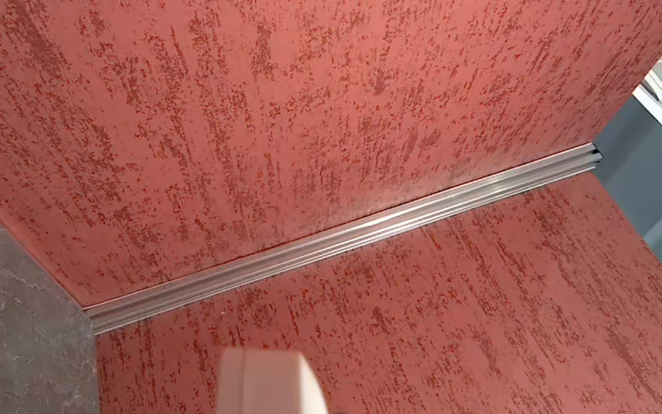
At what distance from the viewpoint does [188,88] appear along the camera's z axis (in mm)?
517

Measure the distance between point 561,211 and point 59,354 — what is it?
84.4 cm

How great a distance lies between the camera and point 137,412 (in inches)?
31.51

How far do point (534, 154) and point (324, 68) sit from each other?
0.551m

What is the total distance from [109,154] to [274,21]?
0.235 meters

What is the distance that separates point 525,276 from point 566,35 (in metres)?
0.399

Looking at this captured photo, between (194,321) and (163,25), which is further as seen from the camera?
(194,321)

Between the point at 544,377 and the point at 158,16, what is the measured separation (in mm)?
743

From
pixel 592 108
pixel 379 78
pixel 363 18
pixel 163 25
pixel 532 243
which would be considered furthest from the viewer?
pixel 532 243

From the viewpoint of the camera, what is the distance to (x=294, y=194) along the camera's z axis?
2.550 ft

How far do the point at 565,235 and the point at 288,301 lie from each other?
1.631 feet

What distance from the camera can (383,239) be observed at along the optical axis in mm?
949

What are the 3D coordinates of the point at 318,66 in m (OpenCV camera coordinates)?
(-0.016, -0.146, 0.561)

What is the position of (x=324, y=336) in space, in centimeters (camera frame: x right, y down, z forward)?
(-1.6, 19.0, 86.8)

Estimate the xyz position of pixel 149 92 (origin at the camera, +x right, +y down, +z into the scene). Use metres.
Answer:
(-0.185, -0.109, 0.503)

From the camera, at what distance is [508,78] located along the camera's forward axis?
0.718 meters

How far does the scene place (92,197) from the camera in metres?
0.609

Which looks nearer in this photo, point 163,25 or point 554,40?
point 163,25

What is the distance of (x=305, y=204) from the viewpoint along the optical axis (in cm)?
81.5

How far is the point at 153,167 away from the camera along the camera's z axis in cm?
60.3

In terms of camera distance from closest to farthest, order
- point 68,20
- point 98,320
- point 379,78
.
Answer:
1. point 68,20
2. point 379,78
3. point 98,320

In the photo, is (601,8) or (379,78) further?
(601,8)

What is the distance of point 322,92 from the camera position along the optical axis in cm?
60.0
